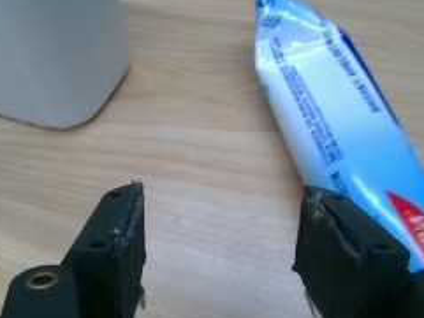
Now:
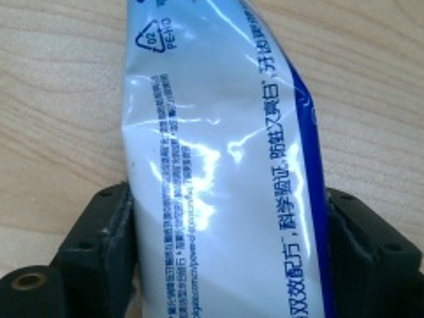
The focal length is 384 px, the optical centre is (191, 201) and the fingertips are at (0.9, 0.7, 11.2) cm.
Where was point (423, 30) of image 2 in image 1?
[402, 41]
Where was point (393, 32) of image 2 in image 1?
[385, 42]
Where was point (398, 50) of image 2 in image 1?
[391, 49]
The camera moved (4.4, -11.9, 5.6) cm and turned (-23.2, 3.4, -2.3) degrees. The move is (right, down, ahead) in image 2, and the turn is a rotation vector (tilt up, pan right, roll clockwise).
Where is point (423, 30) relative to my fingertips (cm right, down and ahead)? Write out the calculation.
Match in image 1: (402, 41)
Lens distortion: small
Corrected for the turn = (402, 41) rotated by (23.2, -3.4, 2.3) degrees = (444, -170)
Disparity in y = -170 - 30 = -200 px
Pixels from centre = -170 - 201 = -371 px
Depth = (focal length * move down - pixels from centre * move ahead) / disparity = (384 * (-11.9) - (-371) * 5.6) / (-200) = (-4569.6 - (-2077.6)) / (-200) = -2492 / (-200) = 12.5 cm
Right of the camera = (x - centre x) * depth / focal length = (423 - 191) * 12.5 / 384 = 7.6 cm
Down from the camera = (y - centre y) * depth / focal length = (30 - 201) * 12.5 / 384 = -5.6 cm
From the fingertips = (right, down, depth) - fingertips = (7.6, -5.6, 12.5) - (0.9, 0.7, 11.2) = (6.7, -6.3, 1.3) cm
Between the fingers? no
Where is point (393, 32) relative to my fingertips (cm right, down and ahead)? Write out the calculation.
Match in image 1: (385, 42)
Lens distortion: small
Corrected for the turn = (385, 42) rotated by (23.2, -3.4, 2.3) degrees = (423, -170)
Disparity in y = -170 - 32 = -202 px
Pixels from centre = -170 - 201 = -371 px
Depth = (focal length * move down - pixels from centre * move ahead) / disparity = (384 * (-11.9) - (-371) * 5.6) / (-202) = (-4569.6 - (-2077.6)) / (-202) = -2492 / (-202) = 12.3 cm
Right of the camera = (x - centre x) * depth / focal length = (393 - 191) * 12.3 / 384 = 6.5 cm
Down from the camera = (y - centre y) * depth / focal length = (32 - 201) * 12.3 / 384 = -5.4 cm
From the fingertips = (right, down, depth) - fingertips = (6.5, -5.4, 12.3) - (0.9, 0.7, 11.2) = (5.6, -6.1, 1.1) cm
Between the fingers? no
